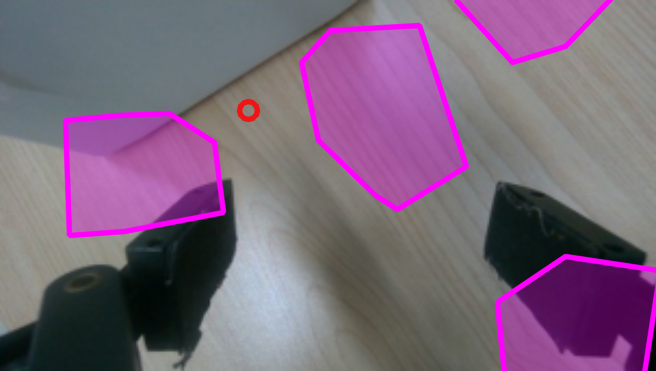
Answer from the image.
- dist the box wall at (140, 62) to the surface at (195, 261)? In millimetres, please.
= 76
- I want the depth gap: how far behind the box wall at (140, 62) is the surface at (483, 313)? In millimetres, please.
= 29
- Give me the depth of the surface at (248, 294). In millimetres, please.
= 147
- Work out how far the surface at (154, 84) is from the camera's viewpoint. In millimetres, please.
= 123
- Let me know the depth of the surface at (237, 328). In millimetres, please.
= 145
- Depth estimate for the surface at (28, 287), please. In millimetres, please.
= 153
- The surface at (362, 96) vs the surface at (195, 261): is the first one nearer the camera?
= No.
